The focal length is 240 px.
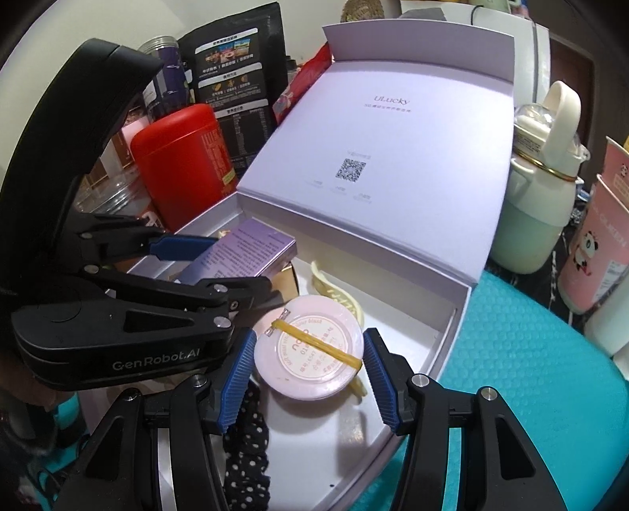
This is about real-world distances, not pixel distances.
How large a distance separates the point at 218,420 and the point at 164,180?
22.3cm

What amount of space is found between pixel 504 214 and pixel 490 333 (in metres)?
0.103

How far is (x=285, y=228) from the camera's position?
0.683 ft

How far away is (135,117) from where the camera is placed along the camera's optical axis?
0.704 feet

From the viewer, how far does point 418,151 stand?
0.511ft

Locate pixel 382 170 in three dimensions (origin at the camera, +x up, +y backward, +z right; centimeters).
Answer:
(6.2, -16.4, 4.9)

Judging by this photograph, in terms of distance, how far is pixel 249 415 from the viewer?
0.113 m

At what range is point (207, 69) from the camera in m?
0.216

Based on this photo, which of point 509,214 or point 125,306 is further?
point 509,214

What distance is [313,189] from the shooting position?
0.184 metres

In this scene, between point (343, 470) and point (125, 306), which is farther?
point (343, 470)

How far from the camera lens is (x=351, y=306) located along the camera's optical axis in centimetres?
16.1

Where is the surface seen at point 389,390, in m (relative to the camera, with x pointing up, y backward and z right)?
(-0.045, -0.071, 0.026)

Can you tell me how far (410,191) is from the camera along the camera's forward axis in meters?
0.150

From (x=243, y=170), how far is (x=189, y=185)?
0.096 metres

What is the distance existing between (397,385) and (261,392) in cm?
10.7

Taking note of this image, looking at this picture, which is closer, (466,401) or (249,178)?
(466,401)

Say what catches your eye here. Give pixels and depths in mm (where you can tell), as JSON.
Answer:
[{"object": "pale green bottle", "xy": [536, 203]}, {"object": "round pink compact", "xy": [310, 350], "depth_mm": 108}, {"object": "open lilac gift box", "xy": [445, 334], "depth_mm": 123}, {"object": "polka-dot band", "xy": [247, 453]}, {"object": "teal mat", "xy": [532, 374]}]
